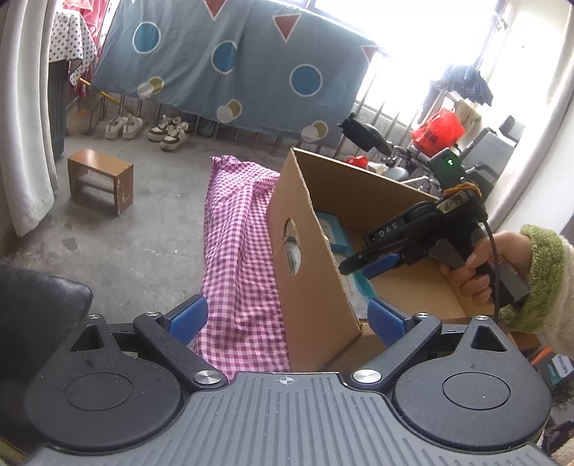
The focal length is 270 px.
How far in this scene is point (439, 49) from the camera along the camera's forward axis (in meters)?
1.404

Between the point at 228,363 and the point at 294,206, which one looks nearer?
the point at 228,363

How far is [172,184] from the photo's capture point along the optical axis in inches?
44.82

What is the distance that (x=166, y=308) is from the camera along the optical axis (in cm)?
69.0

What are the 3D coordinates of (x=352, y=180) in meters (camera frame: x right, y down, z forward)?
(0.098, -0.084, 0.390)

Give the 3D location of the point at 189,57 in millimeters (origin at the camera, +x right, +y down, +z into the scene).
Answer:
(-570, -1041, 1231)

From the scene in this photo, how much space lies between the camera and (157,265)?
78.9 cm

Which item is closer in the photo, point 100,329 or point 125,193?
point 100,329

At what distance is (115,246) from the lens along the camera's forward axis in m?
0.773

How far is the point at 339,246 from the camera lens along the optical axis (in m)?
0.381

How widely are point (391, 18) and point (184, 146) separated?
1.646 m

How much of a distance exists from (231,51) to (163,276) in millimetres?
1275

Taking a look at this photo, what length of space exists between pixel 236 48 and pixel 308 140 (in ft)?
2.482

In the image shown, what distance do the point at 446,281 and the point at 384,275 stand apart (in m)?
0.173

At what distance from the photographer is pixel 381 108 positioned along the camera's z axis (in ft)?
5.233

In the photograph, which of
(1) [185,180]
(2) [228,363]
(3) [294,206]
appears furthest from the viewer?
(1) [185,180]

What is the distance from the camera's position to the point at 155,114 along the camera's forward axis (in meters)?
1.435

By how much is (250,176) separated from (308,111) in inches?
51.11

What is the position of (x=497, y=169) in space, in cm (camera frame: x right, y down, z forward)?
(122.5, -39.5, 118.2)

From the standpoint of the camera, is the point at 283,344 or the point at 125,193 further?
the point at 125,193

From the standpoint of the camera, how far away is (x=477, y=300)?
0.224 m

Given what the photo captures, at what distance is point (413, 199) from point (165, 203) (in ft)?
3.080

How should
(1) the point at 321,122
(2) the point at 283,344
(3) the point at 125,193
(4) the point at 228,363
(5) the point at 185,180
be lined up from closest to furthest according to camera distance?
(4) the point at 228,363 < (2) the point at 283,344 < (3) the point at 125,193 < (5) the point at 185,180 < (1) the point at 321,122
